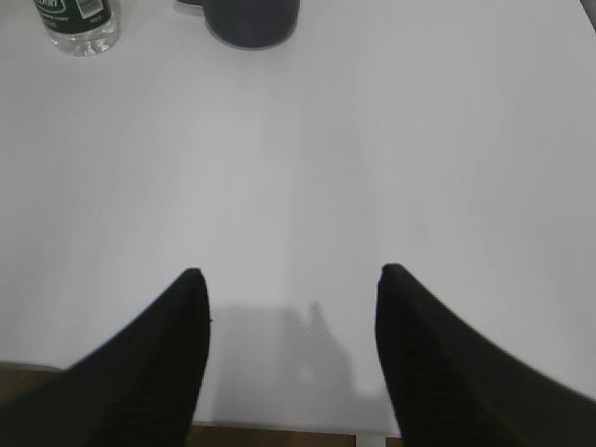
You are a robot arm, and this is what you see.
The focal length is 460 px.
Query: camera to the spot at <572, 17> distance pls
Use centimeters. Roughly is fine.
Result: 43 cm
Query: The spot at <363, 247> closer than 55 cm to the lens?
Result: yes
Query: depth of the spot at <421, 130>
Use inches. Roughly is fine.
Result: 14 in
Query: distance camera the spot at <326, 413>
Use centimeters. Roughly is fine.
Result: 25 cm
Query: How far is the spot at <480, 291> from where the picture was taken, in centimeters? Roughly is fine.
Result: 29 cm
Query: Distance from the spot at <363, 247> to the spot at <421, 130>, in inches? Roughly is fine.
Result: 4 in
